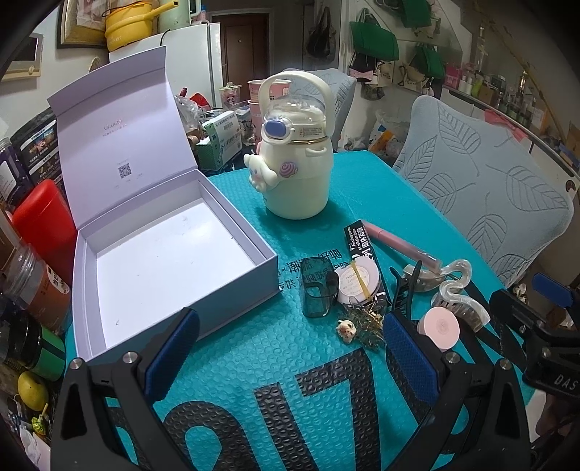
Q: Which has the lower depth value, the spot at column 405, row 239 or the spot at column 434, row 383?
A: the spot at column 434, row 383
Q: How far away does the spot at column 234, row 431 sit from the point where this was shot, in millimeters?
A: 134mm
Q: What's the distance to the spot at column 260, row 183 from the camera position, in millimeters?
A: 258mm
Q: How much deeper does the spot at column 112, row 282 sit in the image than the spot at column 244, row 386, in millimeters?
A: 63mm
Q: The spot at column 447, row 237 is how far from the camera, in millimeters?
A: 288mm
Q: Say how far the spot at column 447, row 237 is from the spot at column 434, row 383. Measure in millimeters.
A: 316mm
